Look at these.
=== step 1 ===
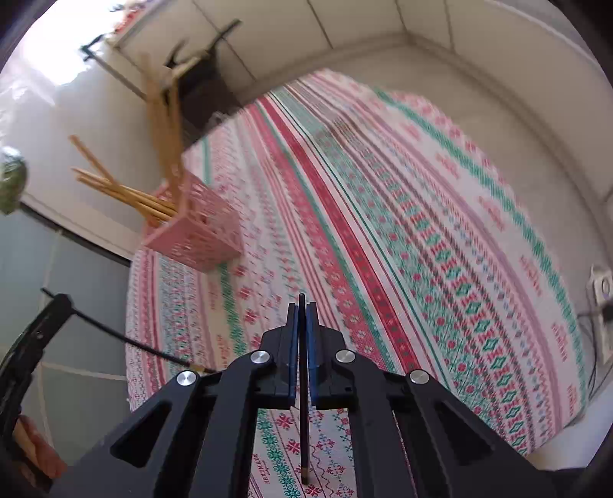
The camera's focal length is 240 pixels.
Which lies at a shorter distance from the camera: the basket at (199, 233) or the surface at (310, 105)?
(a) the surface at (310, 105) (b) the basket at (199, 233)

b

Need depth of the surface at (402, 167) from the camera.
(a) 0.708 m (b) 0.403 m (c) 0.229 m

c

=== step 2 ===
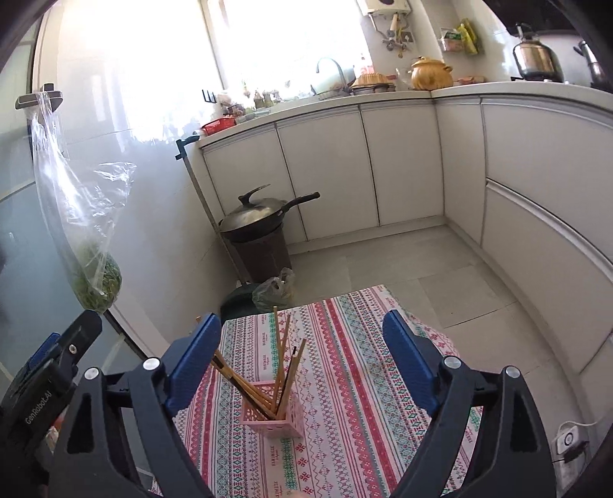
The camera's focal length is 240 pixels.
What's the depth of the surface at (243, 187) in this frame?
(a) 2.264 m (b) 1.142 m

b

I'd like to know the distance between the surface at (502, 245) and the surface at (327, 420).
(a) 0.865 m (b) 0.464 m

a

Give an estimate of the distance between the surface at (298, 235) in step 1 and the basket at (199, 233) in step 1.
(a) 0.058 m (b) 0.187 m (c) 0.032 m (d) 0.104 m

d

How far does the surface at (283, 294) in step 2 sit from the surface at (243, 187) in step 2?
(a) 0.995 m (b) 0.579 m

b

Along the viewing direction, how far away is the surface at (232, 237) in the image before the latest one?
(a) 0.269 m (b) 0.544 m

a

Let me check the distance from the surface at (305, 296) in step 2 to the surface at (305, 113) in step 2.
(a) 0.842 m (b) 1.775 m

a

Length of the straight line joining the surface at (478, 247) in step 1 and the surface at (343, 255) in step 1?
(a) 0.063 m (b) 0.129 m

b

